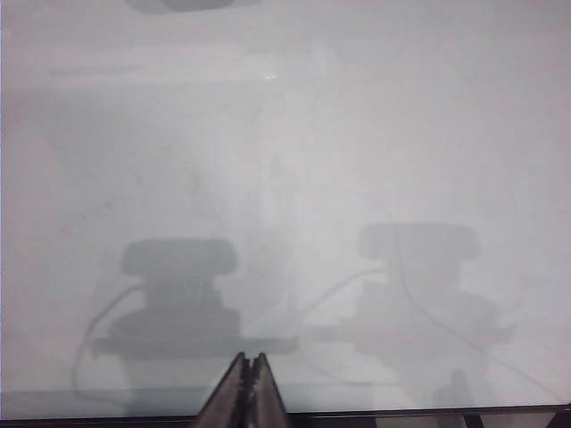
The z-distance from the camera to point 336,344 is 29.8cm.
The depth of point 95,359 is 29.8cm.
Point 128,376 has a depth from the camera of 29.9cm.
